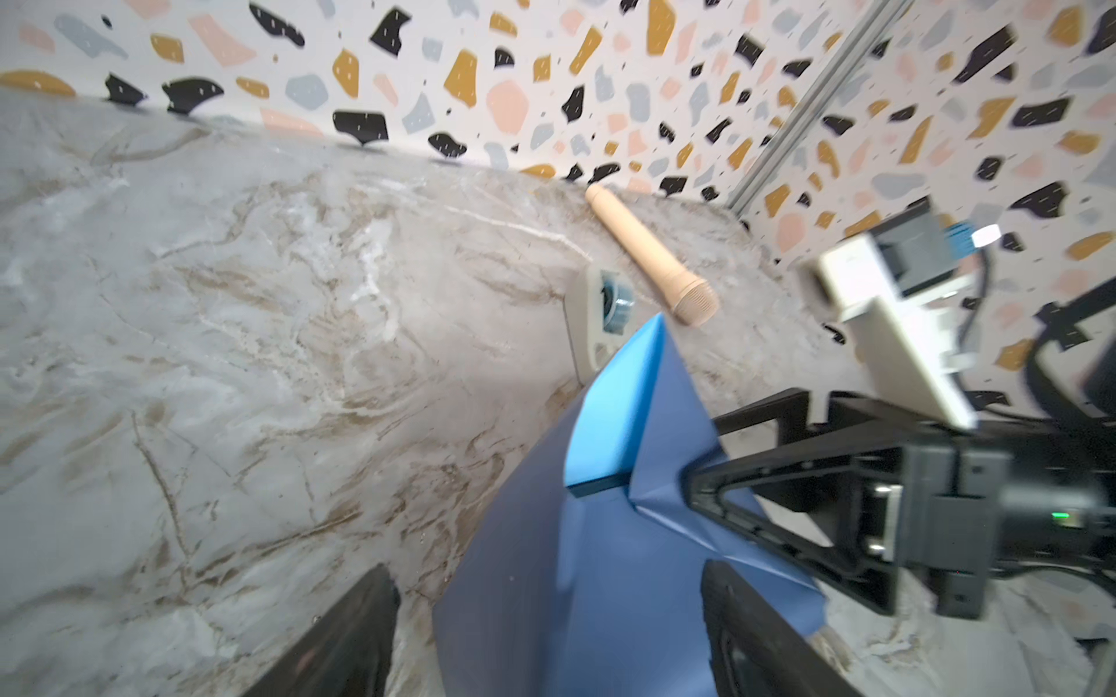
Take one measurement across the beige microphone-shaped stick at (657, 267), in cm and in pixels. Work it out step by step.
True size ≈ 22.0 cm
Edge pixels: (589, 203), (710, 317)
Apparent size = √((710 - 589)² + (317 - 203)²) = 166 px
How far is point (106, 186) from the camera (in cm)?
29.8
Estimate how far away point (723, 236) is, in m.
0.661
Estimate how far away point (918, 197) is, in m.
0.557
